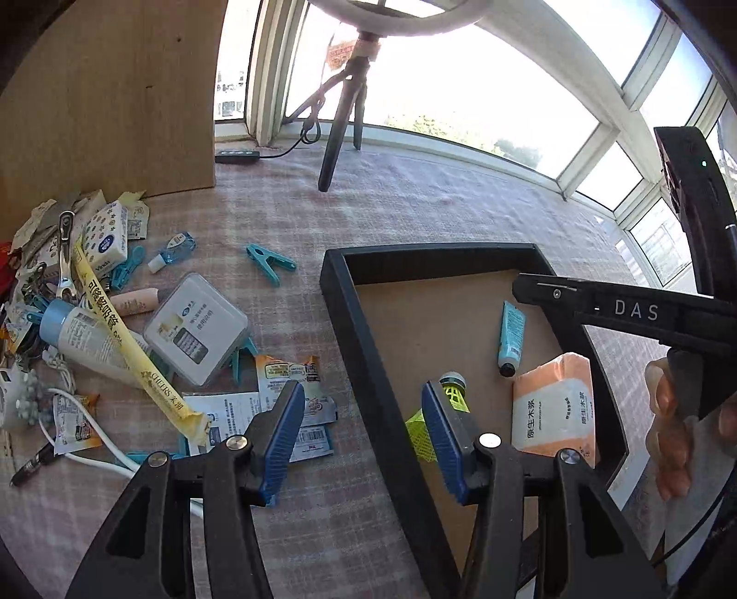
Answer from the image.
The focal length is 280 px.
<question>Ranking the spot located at <196, 330> and the spot at pixel <241, 348> by distance from the camera, which comes out farther?</question>
<answer>The spot at pixel <241, 348></answer>
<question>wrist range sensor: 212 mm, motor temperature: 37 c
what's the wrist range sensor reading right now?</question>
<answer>the wrist range sensor reads 212 mm.</answer>
<question>Give the depth of the teal clothespin located at <270, 263> relative to the camera. Answer in centimetres. Roughly is fine.</question>
<answer>27 centimeters</answer>
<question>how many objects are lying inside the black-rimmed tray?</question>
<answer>there are three objects in the tray.</answer>
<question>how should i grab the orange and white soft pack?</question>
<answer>squeeze it gently around the middle so the soft pack doesn't get crushed or torn.</answer>
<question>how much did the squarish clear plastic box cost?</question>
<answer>can't tell from a photo</answer>
<question>Need depth of the black tray located at <369, 341> from the camera. Answer in centimetres. Roughly is fine.</question>
<answer>21 centimeters</answer>
